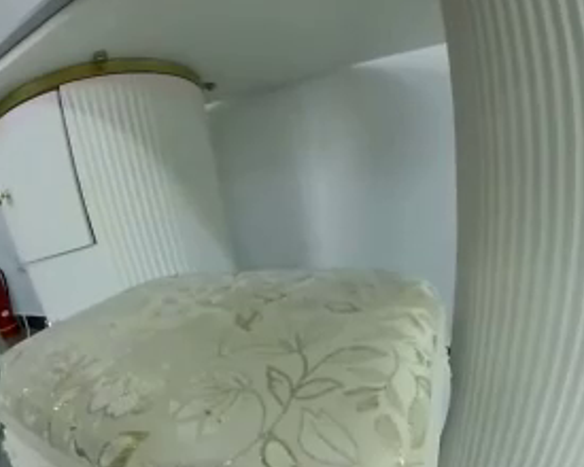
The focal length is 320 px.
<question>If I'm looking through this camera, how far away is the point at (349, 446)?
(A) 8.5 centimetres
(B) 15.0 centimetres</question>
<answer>A</answer>
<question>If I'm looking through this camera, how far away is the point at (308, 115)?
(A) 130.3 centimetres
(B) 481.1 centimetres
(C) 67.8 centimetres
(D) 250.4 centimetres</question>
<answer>C</answer>
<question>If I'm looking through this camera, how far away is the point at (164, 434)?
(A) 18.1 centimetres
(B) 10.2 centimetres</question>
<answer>B</answer>
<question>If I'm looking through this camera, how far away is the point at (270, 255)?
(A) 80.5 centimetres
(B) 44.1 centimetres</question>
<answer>A</answer>
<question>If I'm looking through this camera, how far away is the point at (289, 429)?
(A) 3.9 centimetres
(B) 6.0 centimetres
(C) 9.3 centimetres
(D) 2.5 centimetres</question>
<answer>C</answer>
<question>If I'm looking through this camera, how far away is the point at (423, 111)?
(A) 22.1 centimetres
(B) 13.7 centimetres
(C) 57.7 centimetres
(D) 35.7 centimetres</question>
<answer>C</answer>
